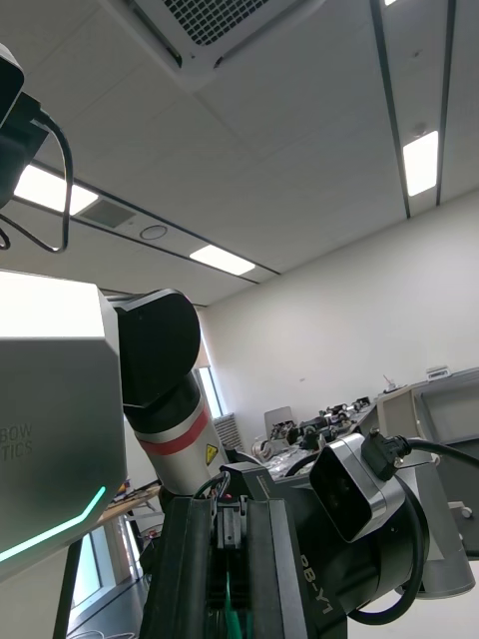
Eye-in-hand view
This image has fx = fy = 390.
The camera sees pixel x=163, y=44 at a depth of 5.6 feet.
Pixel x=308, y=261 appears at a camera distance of 17.0 feet.
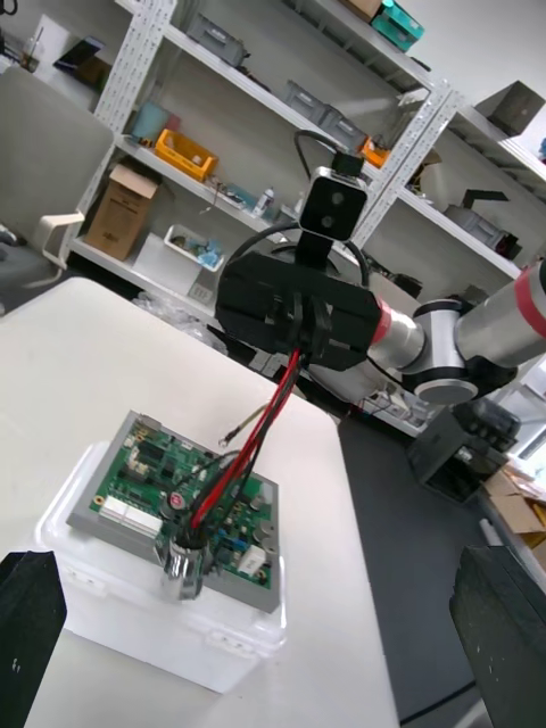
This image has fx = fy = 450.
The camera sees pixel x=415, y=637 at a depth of 5.6 feet.
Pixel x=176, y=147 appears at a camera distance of 8.4 feet.
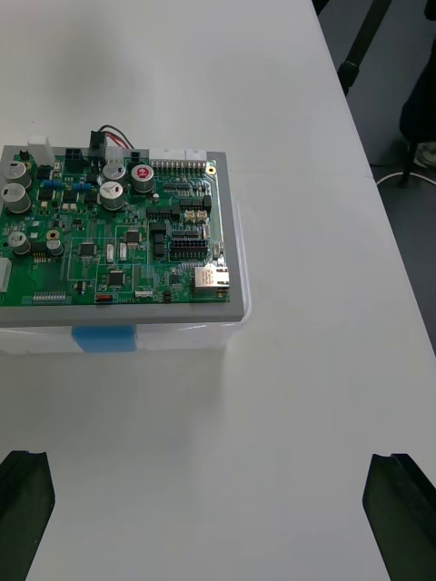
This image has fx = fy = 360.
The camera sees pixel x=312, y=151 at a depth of 1.8 feet.
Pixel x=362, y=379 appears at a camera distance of 1.3 feet.
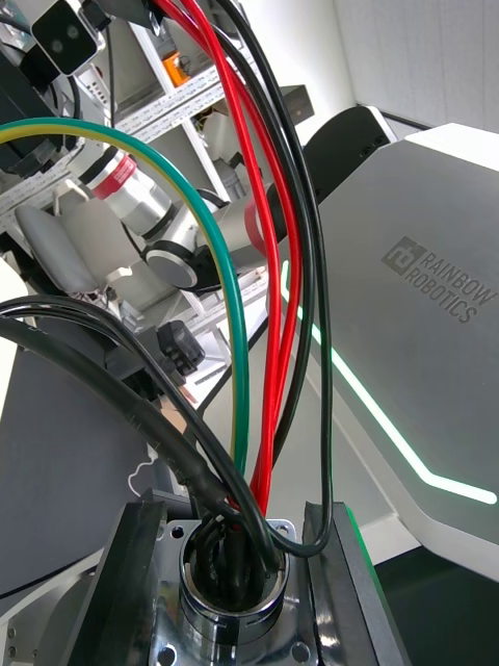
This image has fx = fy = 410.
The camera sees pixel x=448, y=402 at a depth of 0.5 feet.
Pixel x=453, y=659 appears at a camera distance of 0.4 feet.
